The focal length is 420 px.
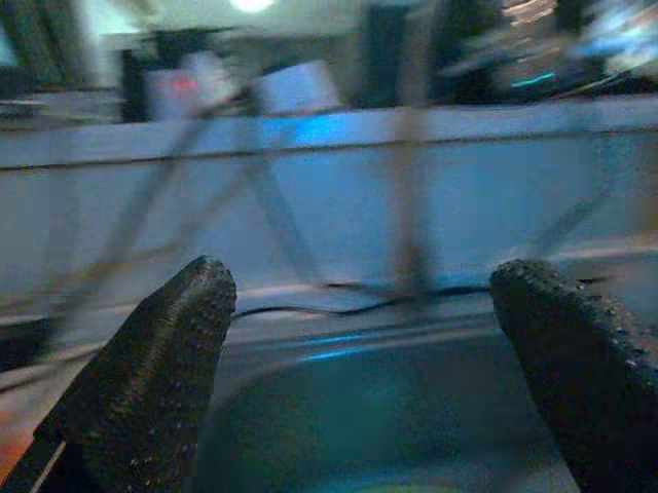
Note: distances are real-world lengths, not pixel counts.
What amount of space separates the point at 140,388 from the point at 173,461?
17mm

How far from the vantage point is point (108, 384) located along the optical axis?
6.1 cm

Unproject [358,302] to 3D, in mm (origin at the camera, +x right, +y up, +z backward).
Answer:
(33, -62, -489)

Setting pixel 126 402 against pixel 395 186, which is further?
pixel 395 186

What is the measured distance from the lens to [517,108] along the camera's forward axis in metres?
0.47

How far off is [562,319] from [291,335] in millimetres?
389

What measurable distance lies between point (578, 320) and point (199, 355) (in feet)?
0.23

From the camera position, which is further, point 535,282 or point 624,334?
point 535,282

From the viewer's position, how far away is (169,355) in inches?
2.70

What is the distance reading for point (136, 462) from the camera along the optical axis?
6.1 centimetres

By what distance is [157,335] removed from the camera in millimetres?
68

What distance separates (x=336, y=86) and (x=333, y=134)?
47 mm

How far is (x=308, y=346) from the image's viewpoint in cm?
42.7

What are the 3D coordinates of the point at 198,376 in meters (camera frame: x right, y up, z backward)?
(-0.025, -0.024, -0.080)

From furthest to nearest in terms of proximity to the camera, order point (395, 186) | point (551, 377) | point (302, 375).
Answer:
point (395, 186)
point (302, 375)
point (551, 377)

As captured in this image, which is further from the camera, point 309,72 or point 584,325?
point 309,72

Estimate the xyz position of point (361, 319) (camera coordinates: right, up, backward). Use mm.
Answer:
(35, -78, -465)

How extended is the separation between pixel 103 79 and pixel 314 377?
1.390ft

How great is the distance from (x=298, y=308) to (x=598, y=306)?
0.43 metres

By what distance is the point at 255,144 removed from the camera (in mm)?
437

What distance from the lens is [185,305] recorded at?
0.08 metres

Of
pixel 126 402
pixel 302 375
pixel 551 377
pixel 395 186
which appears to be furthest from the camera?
pixel 395 186

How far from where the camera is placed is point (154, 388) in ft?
0.21
